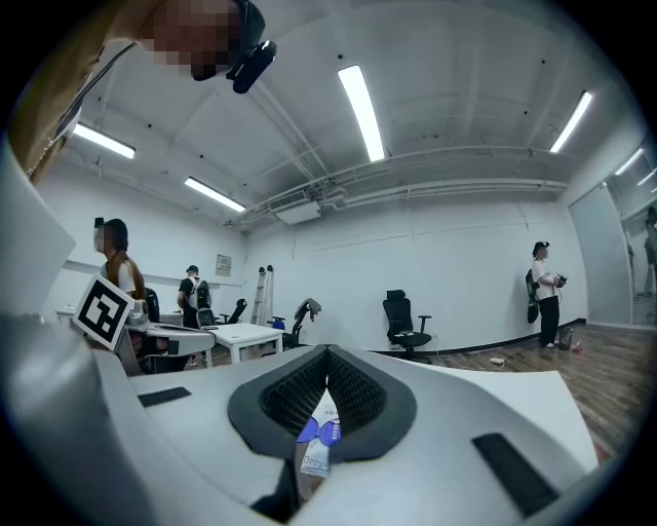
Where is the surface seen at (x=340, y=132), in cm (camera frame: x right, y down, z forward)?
(19.1, -216.3, 198.0)

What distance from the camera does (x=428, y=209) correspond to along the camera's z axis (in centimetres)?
255.3

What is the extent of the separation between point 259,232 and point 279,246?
3.300 ft

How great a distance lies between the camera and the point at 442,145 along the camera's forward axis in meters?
2.099

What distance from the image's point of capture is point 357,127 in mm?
1899

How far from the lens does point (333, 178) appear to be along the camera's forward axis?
2.211 m

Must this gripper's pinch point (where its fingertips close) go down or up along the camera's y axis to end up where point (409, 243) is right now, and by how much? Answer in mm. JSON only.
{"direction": "up", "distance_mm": 497}

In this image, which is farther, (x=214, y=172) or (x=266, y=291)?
(x=266, y=291)

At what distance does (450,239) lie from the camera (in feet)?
7.600

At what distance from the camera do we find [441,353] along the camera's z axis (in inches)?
81.71

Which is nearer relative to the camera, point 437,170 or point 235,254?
point 437,170

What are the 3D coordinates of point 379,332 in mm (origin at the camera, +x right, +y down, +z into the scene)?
(916, 1152, 2585)

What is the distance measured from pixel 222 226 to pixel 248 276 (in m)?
1.565

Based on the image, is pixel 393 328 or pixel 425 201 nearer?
pixel 393 328

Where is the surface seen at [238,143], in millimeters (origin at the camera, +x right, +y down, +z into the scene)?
(-1443, -2013, 1876)

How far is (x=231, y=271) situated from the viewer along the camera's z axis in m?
3.788

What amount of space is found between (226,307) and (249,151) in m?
3.613

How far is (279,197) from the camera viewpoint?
285.7 cm

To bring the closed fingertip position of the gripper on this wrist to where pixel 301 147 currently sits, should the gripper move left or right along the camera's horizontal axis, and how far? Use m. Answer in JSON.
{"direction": "left", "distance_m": 0.453}

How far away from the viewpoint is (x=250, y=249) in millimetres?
4269

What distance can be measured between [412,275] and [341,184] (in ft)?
7.006

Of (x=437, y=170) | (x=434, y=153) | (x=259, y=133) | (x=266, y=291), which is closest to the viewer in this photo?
(x=259, y=133)

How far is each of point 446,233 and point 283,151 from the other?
121.94 inches

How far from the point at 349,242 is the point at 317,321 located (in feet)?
5.676

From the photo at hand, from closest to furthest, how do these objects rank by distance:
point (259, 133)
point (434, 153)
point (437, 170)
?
point (259, 133) < point (434, 153) < point (437, 170)

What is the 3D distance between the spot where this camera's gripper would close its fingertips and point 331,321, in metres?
3.036

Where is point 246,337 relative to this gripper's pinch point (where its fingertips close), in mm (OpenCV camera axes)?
(-714, 561, 1104)
